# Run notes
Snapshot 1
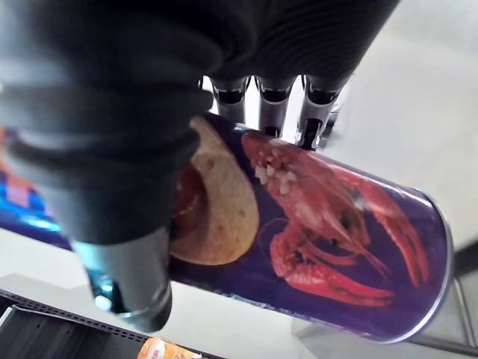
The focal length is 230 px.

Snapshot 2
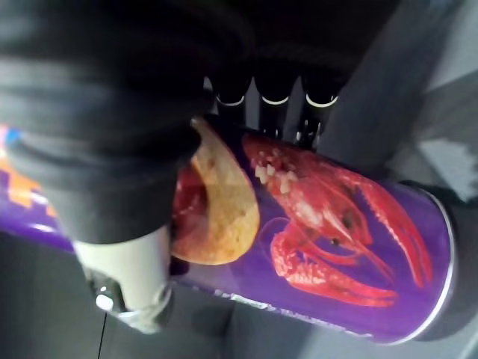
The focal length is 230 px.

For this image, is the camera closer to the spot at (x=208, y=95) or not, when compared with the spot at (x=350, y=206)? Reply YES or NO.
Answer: YES
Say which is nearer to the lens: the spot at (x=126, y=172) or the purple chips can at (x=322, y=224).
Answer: The spot at (x=126, y=172)
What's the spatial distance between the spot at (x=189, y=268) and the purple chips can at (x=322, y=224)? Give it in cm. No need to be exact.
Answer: Roughly 5cm
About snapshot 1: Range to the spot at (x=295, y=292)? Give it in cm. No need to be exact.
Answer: Roughly 9cm
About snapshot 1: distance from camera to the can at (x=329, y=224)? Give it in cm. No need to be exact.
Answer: Roughly 9cm
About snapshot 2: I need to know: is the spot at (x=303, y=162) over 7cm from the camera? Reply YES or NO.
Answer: YES
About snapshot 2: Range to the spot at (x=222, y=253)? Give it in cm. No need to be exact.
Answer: Roughly 9cm
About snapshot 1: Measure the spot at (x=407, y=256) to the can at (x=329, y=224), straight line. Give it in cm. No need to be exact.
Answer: Roughly 4cm
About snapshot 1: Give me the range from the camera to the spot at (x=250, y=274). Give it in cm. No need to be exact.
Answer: Roughly 9cm
